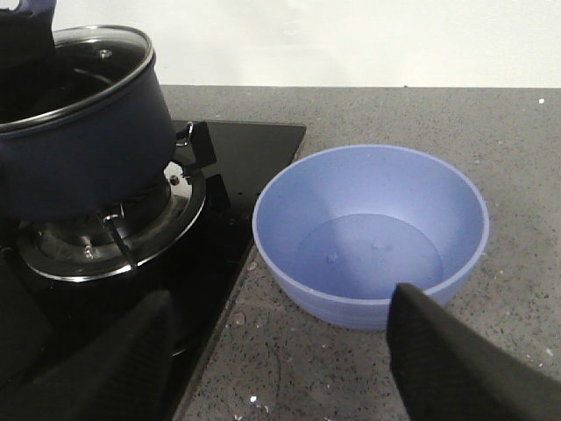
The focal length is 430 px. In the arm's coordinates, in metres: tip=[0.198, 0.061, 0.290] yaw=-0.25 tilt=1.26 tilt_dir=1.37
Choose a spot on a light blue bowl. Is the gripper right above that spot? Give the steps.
Light blue bowl: at (372, 232)
Going straight down, the gripper lands: below the picture
Error right in the picture: about 0.050 m
Error up in the picture: about 0.179 m
Picture right, in the arm's axes = (cos(yaw), sin(yaw)) = (cos(-0.25), sin(-0.25)) = (0.969, -0.247)
Picture up, in the arm's axes = (-sin(yaw), cos(yaw)) = (0.247, 0.969)
Move = error right * picture right + error up * picture up = 0.050 * (0.969, -0.247) + 0.179 * (0.247, 0.969) = (0.093, 0.161) m
Target = tip + move = (0.198, 0.061) + (0.093, 0.161) = (0.291, 0.222) m
Length of the move = sqrt(0.093^2 + 0.161^2) = 0.186 m
Lined up (within 0.02 m)? 0.186 >= 0.02, so no
